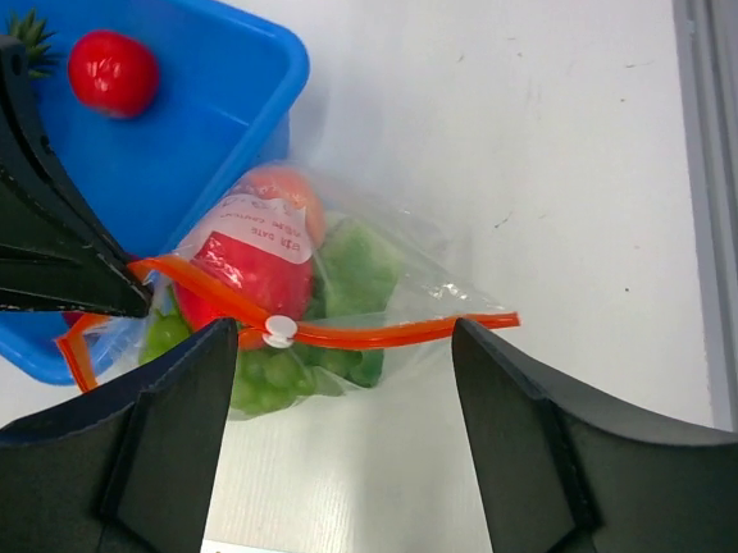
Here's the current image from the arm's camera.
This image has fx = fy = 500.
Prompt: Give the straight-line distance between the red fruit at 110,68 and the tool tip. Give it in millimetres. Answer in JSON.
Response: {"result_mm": 424}

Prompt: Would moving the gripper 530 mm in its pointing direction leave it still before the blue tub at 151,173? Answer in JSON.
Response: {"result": false}

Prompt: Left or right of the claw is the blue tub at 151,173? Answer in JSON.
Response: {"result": "left"}

